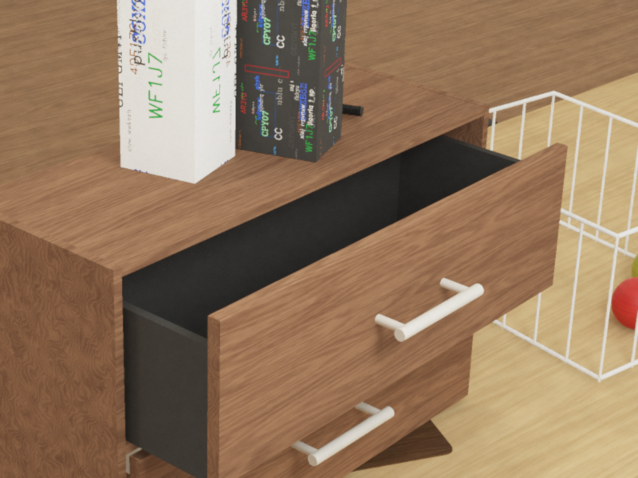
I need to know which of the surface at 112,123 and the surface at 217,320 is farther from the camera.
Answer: The surface at 112,123 is further away.
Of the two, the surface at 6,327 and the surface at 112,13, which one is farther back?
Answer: The surface at 112,13, it's more distant.
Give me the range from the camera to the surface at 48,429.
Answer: Roughly 1.28 m from the viewpoint.
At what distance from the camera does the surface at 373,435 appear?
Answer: I'd say 1.50 m.
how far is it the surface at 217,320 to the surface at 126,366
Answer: Best guess: 0.12 m.
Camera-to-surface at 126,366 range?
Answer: Close to 1.21 m.
